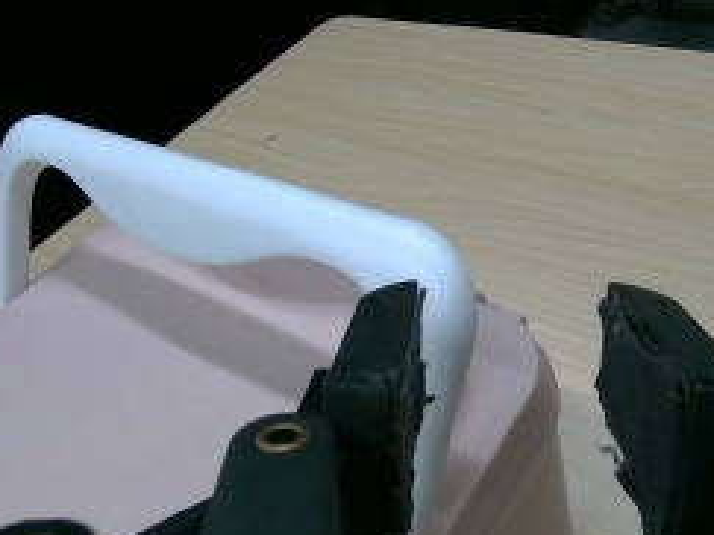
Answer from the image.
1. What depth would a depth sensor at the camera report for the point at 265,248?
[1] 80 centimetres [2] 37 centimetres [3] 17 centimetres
3
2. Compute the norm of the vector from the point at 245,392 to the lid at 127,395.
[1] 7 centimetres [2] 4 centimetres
2
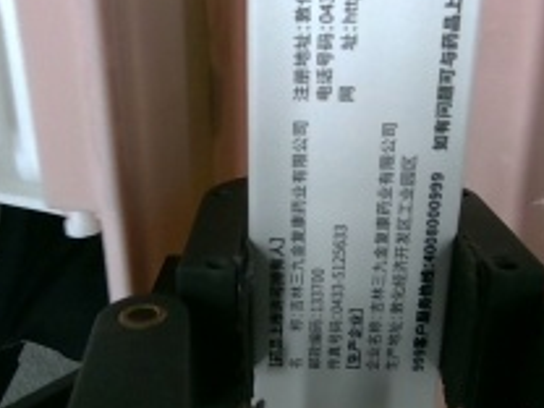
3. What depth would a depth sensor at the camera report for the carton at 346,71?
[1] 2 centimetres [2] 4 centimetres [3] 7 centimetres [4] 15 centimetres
3
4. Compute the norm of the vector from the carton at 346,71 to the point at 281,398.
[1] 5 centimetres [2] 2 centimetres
1
